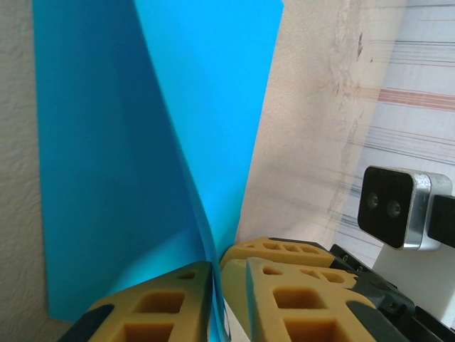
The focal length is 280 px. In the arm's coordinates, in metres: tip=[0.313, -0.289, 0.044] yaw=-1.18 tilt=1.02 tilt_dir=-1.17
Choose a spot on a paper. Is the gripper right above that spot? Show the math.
Paper: pixel (178, 128)
Spot straight below the gripper: (173, 245)
Offset right in the picture ≈ 0.007 m
Offset up in the picture ≈ 0.045 m
Picture right, in the arm's axes = (cos(yaw), sin(yaw)) = (cos(-1.18), sin(-1.18)) = (0.381, -0.925)
Picture up, in the arm's axes = (-sin(yaw), cos(yaw)) = (0.925, 0.381)
Move = offset right × picture right + offset up × picture up = 0.007 × (0.381, -0.925) + 0.045 × (0.925, 0.381) = (0.044, 0.011) m
New position = tip + move = (0.313, -0.289) + (0.044, 0.011) = (0.357, -0.278) m
Distance to move = √(0.044² + 0.011²) = 0.045 m
Lined up (within 0.02 m)? 0.045 ≥ 0.02, so no
